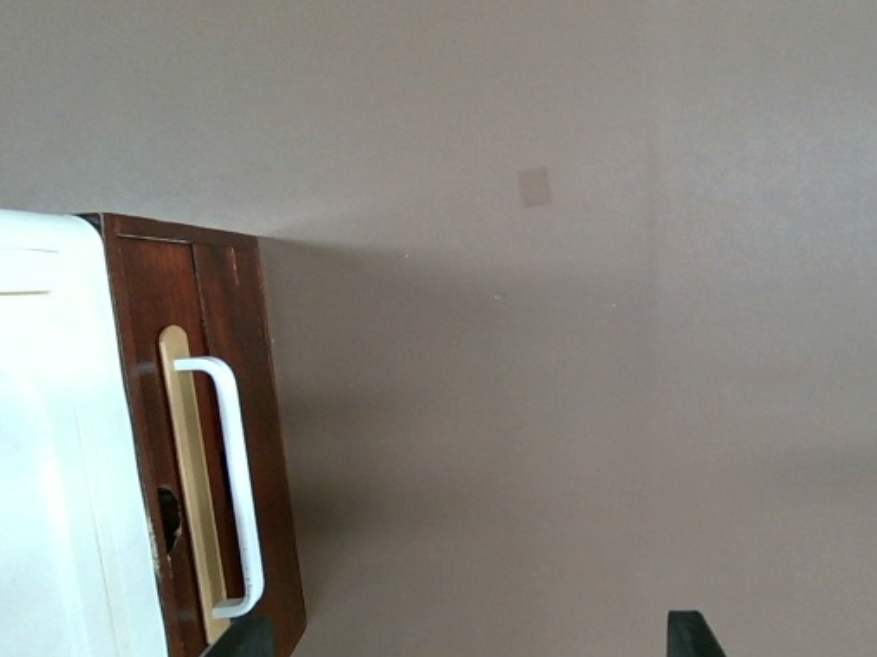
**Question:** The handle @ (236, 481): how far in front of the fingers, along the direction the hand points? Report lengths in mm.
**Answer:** It's 254mm.

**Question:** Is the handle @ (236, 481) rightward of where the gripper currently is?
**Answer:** no

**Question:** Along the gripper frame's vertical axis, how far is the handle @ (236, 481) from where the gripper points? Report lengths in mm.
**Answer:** You'd move 56mm down.

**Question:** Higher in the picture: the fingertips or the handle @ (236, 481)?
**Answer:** In the picture, the handle @ (236, 481) appears higher than the fingertips.

